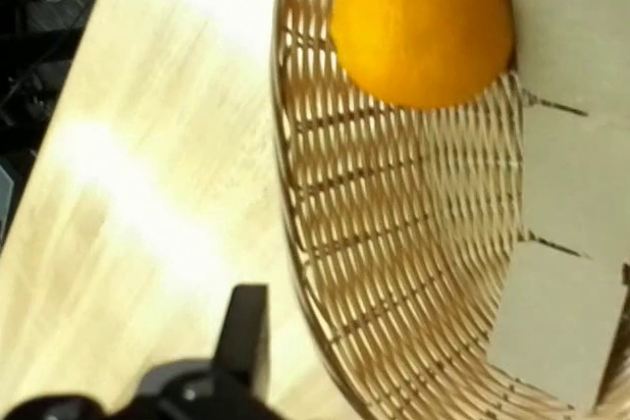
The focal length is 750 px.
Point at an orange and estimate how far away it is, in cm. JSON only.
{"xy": [421, 25], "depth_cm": 23.2}
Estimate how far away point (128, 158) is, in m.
0.425
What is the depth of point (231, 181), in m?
0.376
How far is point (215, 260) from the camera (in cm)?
40.2
